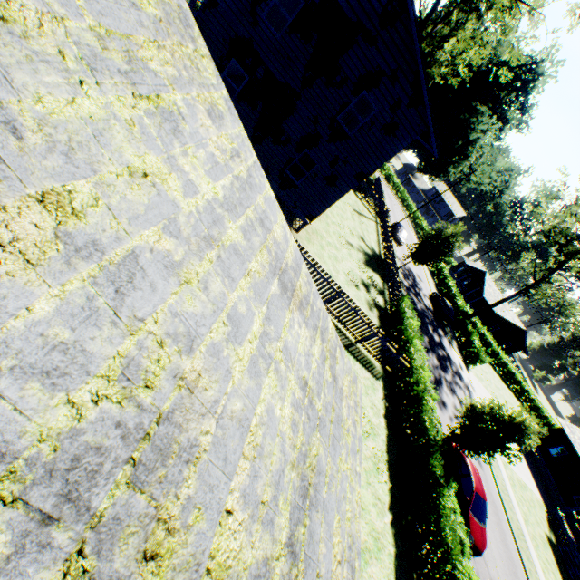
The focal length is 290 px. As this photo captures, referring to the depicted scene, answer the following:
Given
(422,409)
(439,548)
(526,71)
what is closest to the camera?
(439,548)

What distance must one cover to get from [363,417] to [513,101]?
54177 millimetres

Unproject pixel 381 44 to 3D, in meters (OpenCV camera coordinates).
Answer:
(3.73, -10.04, 11.88)

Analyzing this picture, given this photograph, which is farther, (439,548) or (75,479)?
(439,548)

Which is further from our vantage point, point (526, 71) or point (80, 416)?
point (526, 71)

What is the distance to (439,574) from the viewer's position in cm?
983

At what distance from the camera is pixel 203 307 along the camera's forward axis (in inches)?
75.7

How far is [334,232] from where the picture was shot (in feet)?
75.2

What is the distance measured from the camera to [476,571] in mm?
13406

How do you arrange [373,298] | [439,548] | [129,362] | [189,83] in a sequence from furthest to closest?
1. [373,298]
2. [439,548]
3. [189,83]
4. [129,362]

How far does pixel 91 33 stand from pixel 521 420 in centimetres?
1822

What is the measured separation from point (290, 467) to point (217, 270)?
1.74 m

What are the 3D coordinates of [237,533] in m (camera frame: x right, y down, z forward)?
(-0.31, 1.45, 1.73)

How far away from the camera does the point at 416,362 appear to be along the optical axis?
16.9 m

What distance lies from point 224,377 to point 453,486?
1419 cm

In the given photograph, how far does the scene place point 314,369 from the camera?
3.44 metres

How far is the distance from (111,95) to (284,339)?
2.23m

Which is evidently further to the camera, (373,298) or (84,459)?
(373,298)

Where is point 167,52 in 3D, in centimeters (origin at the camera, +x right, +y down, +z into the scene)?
(-95, -184, 224)

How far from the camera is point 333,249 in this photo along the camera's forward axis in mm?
20703

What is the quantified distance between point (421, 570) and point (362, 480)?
12.9ft

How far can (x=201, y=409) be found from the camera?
66.9 inches

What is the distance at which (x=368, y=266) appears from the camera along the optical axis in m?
24.9
